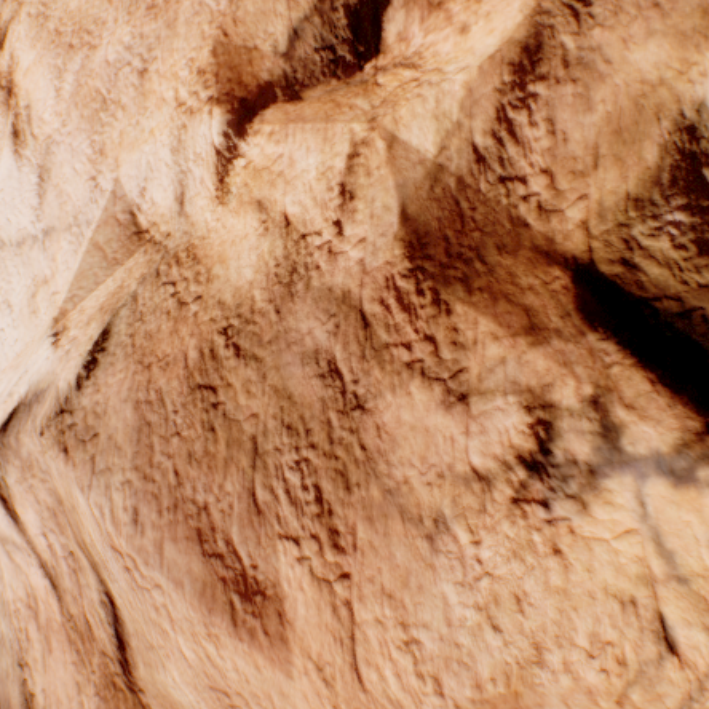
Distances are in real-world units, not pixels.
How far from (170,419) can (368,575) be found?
1.36 m

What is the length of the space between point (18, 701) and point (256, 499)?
335 cm

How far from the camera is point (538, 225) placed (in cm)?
245

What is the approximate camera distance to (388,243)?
256cm

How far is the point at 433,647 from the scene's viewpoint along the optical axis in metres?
2.25

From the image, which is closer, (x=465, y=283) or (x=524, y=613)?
(x=524, y=613)

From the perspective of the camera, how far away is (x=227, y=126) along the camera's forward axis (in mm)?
3137

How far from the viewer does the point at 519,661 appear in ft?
6.87

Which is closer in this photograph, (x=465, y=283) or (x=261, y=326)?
(x=465, y=283)

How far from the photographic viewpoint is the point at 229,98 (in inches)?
127

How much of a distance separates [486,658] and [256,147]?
9.30ft

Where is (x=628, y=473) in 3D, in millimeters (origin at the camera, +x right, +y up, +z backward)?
(1012, -427, -2000)

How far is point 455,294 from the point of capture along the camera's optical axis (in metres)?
2.39

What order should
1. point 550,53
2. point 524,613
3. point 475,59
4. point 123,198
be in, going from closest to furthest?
point 524,613
point 550,53
point 475,59
point 123,198

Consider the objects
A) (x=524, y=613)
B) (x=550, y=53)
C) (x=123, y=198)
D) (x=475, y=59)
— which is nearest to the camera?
(x=524, y=613)

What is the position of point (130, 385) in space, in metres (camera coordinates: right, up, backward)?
(-1.35, -0.17, -3.07)

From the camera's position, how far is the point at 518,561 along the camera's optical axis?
2.12 meters

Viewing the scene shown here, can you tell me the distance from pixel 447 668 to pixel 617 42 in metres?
2.72

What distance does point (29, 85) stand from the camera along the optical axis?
458 centimetres

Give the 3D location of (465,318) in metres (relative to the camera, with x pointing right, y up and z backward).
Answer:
(0.50, 0.17, -2.35)

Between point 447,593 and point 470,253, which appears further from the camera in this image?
point 470,253

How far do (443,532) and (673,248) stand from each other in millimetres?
1569

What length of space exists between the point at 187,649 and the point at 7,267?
4128 mm
